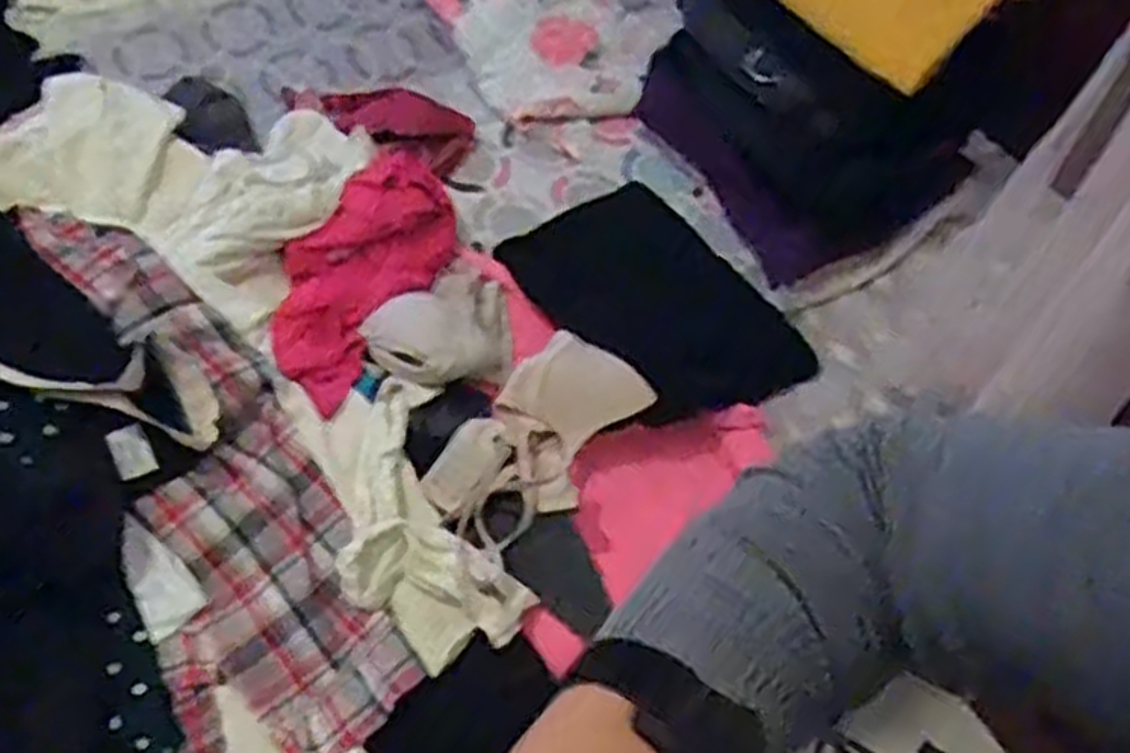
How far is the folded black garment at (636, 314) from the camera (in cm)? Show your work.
Edges: (581, 203), (755, 404)
Actual size ≈ 28.0 cm
Size in the image = √((755 - 581)² + (404 - 203)²) = 266 px
Focal length ≈ 1040 px
Depth = focal length · actual size / size in the image = 1040 · 28.0 / 266 = 109.5 cm
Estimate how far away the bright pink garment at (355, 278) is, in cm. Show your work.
Edges: (432, 172), (279, 370)
Actual size ≈ 26.3 cm
Size in the image = √((432 - 279)² + (370 - 172)²) = 250 px
Depth = focal length · actual size / size in the image = 1040 · 26.3 / 250 = 109.4 cm
